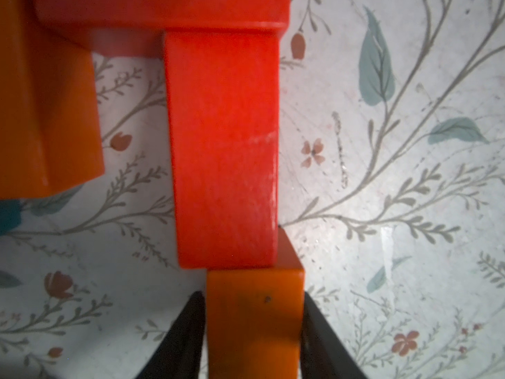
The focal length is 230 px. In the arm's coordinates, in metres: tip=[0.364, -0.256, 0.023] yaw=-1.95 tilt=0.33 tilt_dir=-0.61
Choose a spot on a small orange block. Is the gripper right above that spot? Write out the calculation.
Small orange block: at (254, 323)
Spot straight below the gripper: (248, 302)
Offset right in the image ≈ 0.000 m
Offset up in the image ≈ 0.011 m (measured parallel to the ground, though from here the point appears below the landing spot)
Image right, in the arm's axes = (cos(yaw), sin(yaw)) = (cos(-1.95), sin(-1.95)) = (-0.370, -0.929)
Image up, in the arm's axes = (-sin(yaw), cos(yaw)) = (0.929, -0.370)
Move = offset right · image right + offset up · image up = 0.000 · (-0.370, -0.929) + 0.011 · (0.929, -0.370) = (0.010, -0.004) m
Goal = tip + move = (0.364, -0.256) + (0.010, -0.004) = (0.374, -0.260) m
Length of the move = √(0.010² + (-0.004)²) = 0.011 m
Lined up (within 0.02 m)? 0.011 < 0.02, so yes
